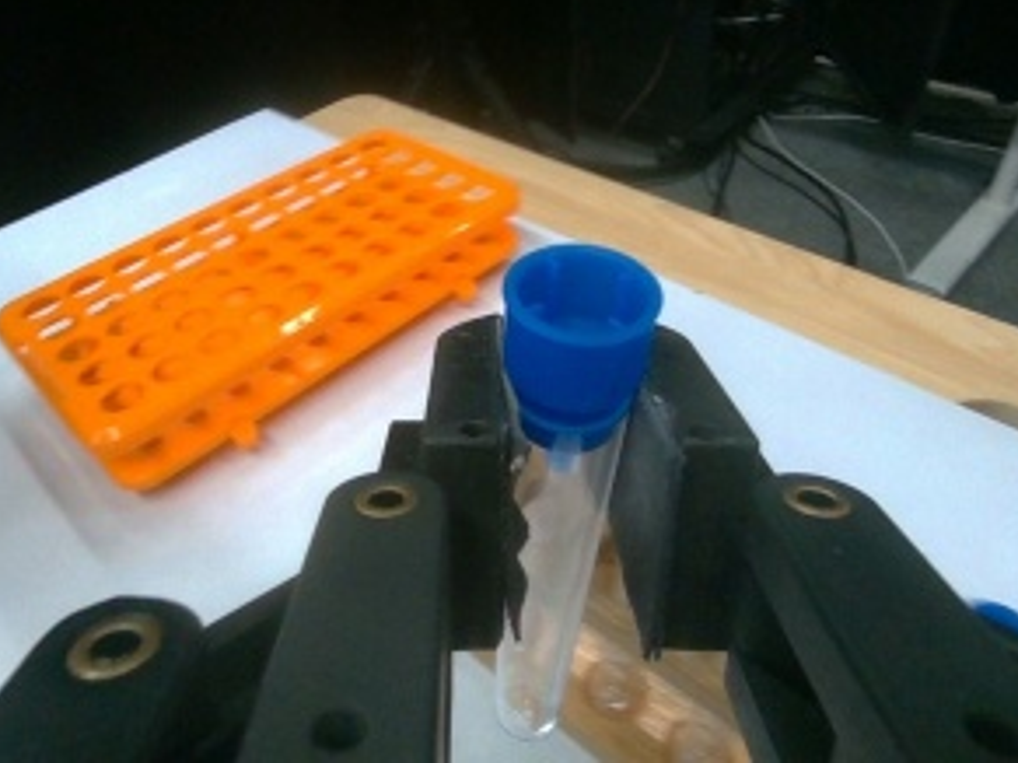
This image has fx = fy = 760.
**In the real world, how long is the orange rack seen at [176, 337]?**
23.8 centimeters.

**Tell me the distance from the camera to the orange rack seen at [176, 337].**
32.9 centimeters.

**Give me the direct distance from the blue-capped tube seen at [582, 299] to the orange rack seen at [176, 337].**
29.1 centimeters.

